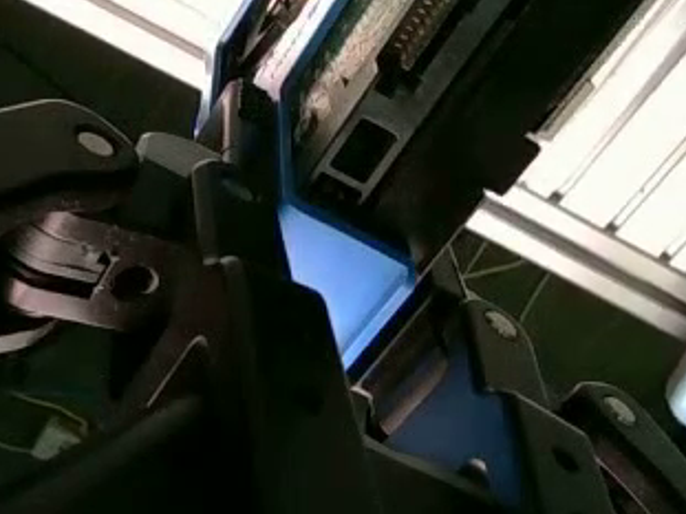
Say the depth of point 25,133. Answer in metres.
around 0.101 metres
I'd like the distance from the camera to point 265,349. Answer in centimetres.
around 8.8 centimetres
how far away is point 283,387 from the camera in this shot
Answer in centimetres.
around 8.5 centimetres
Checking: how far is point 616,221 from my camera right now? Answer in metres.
around 0.506 metres
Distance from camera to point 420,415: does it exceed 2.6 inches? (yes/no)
yes
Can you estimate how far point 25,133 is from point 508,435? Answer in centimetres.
around 6.7 centimetres
